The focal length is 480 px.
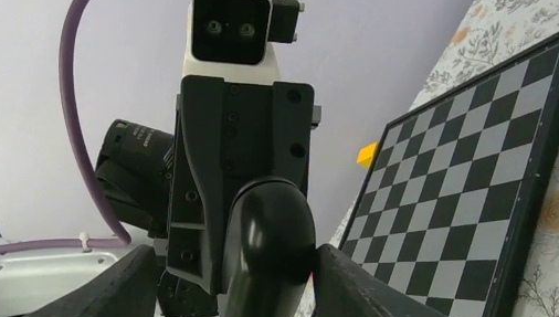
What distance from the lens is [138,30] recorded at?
72.1cm

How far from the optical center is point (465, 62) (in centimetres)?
66.1

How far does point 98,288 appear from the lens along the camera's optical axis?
98mm

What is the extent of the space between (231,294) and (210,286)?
2.4 cm

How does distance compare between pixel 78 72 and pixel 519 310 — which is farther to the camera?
pixel 78 72

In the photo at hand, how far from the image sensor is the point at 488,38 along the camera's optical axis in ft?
2.095

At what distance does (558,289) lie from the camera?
0.349 meters

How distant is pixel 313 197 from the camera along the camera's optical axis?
0.803m

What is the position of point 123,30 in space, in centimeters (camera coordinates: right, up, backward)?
(-23.7, 19.3, -71.7)

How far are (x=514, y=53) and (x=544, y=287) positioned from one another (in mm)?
301

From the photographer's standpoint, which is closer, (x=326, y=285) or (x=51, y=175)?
(x=326, y=285)

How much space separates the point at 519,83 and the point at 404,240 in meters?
0.191

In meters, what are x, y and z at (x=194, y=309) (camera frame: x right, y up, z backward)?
(-0.066, -0.117, -0.358)

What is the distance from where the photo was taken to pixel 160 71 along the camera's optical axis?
0.735 metres

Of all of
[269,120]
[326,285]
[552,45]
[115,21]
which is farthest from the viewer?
[115,21]

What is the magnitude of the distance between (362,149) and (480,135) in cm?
27.4

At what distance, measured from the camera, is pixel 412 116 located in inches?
26.51

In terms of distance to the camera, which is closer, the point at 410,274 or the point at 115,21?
the point at 410,274

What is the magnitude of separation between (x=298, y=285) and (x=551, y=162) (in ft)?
1.169

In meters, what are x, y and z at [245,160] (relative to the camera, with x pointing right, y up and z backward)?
(-0.017, -0.001, -0.240)

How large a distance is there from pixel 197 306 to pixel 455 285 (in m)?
0.220

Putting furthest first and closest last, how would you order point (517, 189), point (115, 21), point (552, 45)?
point (115, 21), point (552, 45), point (517, 189)

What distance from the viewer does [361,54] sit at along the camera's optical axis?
2.550ft
